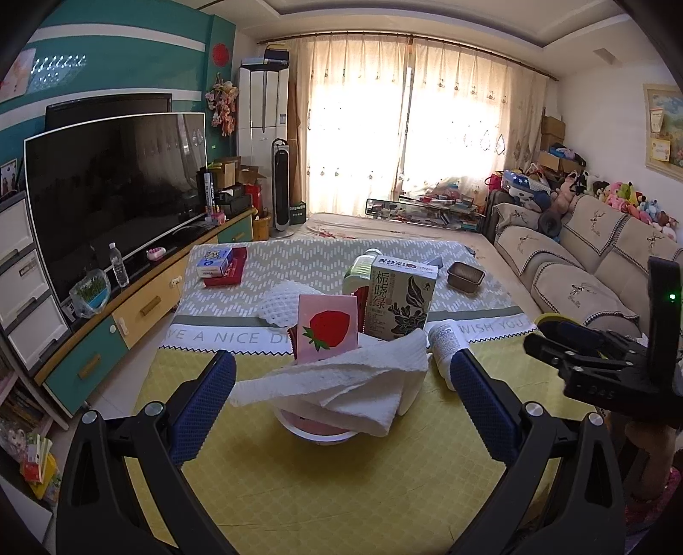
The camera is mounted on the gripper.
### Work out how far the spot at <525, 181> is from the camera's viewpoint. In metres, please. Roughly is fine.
about 1.9 m

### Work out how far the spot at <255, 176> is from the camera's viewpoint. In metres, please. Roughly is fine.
about 2.2 m

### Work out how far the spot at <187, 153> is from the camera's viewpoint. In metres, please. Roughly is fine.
about 1.5 m

